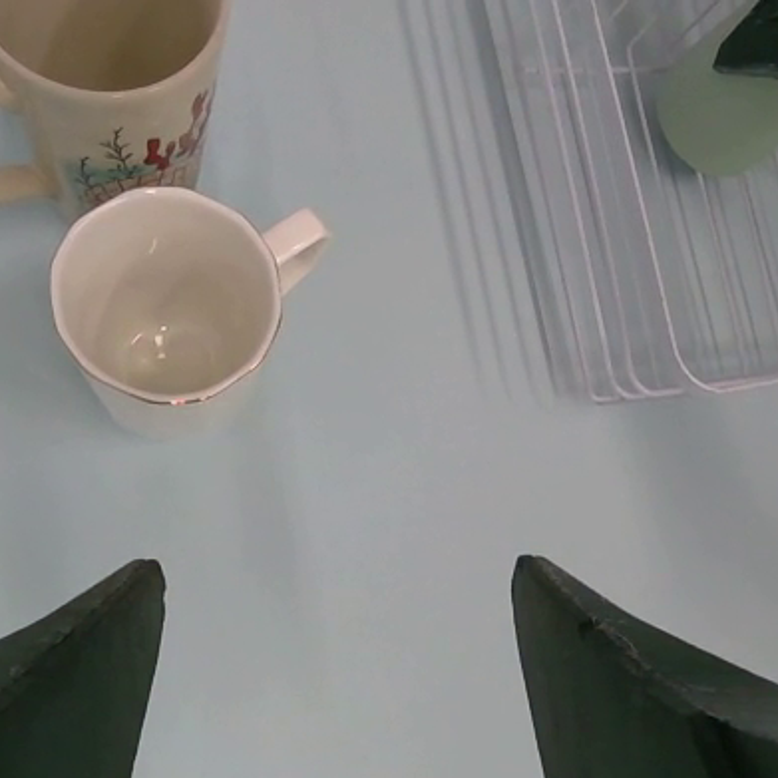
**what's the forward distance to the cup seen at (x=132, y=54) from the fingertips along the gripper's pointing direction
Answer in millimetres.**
about 292 millimetres

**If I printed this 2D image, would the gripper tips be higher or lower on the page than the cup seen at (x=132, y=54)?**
lower

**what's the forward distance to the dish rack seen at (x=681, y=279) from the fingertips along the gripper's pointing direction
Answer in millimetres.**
about 309 millimetres

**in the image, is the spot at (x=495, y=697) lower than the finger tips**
yes

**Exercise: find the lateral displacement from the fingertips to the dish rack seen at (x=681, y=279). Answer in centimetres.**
right 20.5 centimetres

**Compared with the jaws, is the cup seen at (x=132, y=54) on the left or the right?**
left

